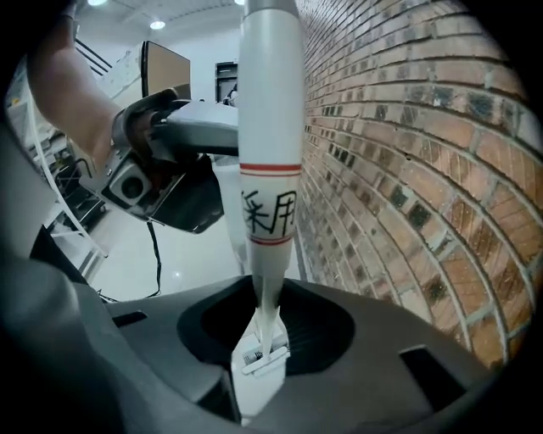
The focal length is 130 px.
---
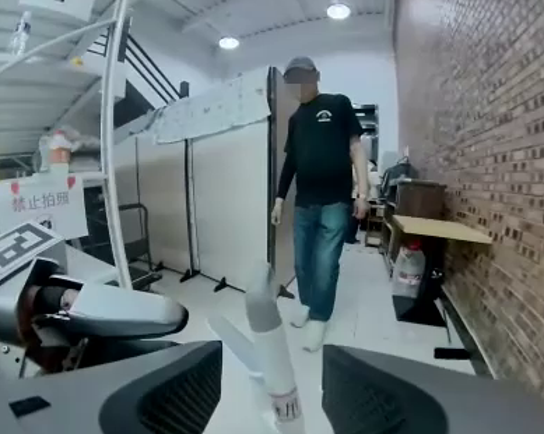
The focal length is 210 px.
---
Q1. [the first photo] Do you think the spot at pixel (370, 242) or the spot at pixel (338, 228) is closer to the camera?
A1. spot at pixel (370, 242)

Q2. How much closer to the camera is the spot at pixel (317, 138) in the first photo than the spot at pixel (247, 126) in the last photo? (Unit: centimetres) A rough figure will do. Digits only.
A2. 87

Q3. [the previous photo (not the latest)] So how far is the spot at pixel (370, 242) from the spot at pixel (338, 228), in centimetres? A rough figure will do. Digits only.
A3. 17

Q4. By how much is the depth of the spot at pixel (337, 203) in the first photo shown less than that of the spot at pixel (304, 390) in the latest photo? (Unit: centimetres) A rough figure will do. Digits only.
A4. 32

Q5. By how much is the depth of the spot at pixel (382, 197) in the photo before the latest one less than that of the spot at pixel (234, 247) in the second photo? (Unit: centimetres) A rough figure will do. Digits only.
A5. 152

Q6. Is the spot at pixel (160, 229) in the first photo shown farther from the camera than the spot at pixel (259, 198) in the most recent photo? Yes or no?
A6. No.

